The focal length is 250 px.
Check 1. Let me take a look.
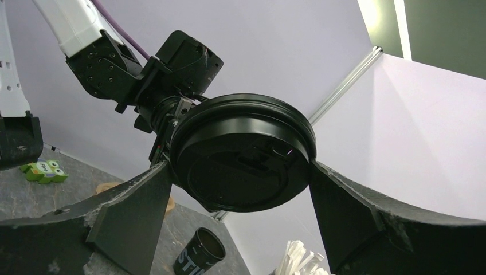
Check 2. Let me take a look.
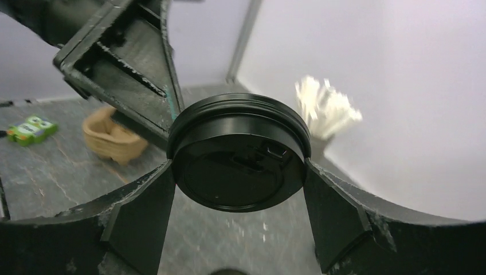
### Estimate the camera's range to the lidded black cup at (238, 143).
0.124 m.

